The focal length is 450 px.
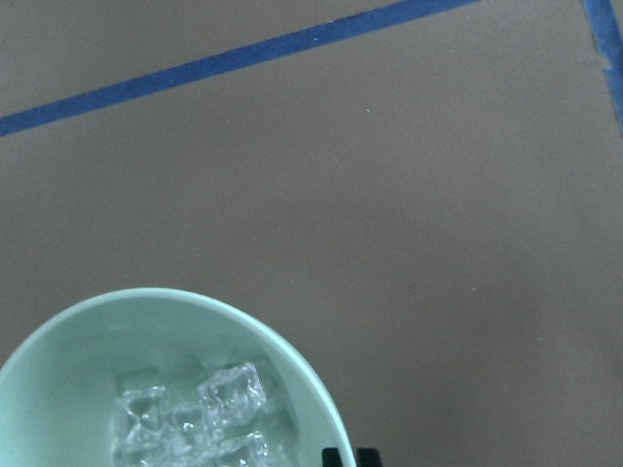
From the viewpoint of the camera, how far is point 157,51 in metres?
0.219

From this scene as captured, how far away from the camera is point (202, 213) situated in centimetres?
20.6

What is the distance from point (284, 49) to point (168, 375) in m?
0.154

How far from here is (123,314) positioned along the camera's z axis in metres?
0.183

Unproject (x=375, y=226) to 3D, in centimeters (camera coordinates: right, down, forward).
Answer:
(2.6, -0.2, 19.1)

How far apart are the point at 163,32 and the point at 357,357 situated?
17.8 centimetres

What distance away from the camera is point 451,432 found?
0.583ft

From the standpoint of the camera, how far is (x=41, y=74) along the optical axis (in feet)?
0.755

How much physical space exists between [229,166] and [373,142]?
0.216 feet

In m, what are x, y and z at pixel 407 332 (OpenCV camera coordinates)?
(0.039, 0.041, 0.184)

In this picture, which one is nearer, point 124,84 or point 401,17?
point 401,17

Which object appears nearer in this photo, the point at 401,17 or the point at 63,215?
the point at 401,17

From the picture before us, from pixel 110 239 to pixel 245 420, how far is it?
10.5cm

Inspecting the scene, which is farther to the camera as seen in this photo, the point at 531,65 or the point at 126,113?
the point at 126,113

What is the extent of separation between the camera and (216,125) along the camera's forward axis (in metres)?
0.209

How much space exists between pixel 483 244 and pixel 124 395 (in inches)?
6.44

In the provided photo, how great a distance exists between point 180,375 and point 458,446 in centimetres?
11.7

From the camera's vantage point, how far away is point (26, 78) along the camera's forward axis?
9.12 inches

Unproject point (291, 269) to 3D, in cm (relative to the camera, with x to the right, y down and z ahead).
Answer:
(-0.9, 1.6, 19.6)

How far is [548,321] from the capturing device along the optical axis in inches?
6.87

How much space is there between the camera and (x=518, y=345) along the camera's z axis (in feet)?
0.577
